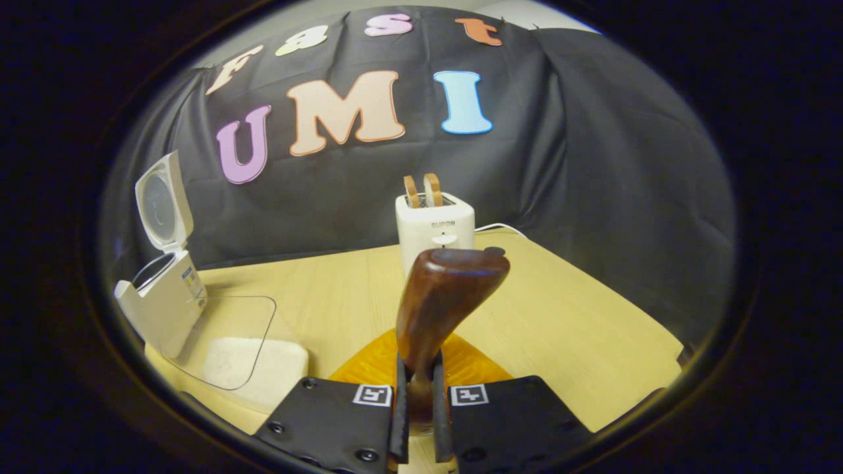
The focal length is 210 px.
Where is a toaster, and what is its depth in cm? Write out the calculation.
Location: (435, 230)
Edge pixels: (399, 237), (474, 226)
Span in the image = √((474 − 399)² + (237 − 226)²) = 76 px
True span ≈ 11.5 cm
Depth = focal length × true span ÷ span in the image = 210 × 11.5 ÷ 76 = 31.8 cm
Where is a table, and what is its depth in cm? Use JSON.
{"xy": [579, 329], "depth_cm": 22.1}
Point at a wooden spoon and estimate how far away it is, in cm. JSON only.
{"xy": [441, 303], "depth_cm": 6.9}
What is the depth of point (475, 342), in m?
0.24
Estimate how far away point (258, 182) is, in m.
0.50
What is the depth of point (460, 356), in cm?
9.7
